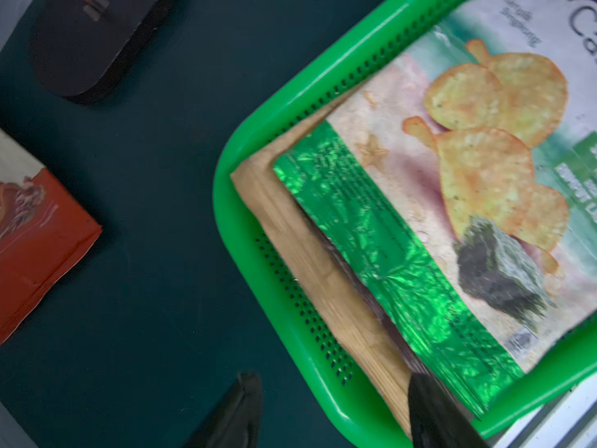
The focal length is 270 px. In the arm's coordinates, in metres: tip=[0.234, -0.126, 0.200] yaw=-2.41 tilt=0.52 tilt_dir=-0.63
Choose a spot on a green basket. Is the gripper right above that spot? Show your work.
Green basket: pixel (311, 345)
Spot straight below the gripper: (349, 327)
Gap right in the image: about -0.029 m
Gap up in the image: about -0.018 m
Image right, in the arm's axes = (cos(yaw), sin(yaw)) = (cos(-2.41), sin(-2.41)) = (-0.744, -0.668)
Image up, in the arm's axes = (-sin(yaw), cos(yaw)) = (0.668, -0.744)
Move = gap right * image right + gap up * image up = -0.029 * (-0.744, -0.668) + (-0.018) * (0.668, -0.744) = (0.010, 0.033) m
Goal = tip + move = (0.234, -0.126) + (0.010, 0.033) = (0.244, -0.093) m
Distance to move = sqrt(0.010^2 + 0.033^2) = 0.034 m
Lined up (within 0.02 m)? 0.034 >= 0.02, so no
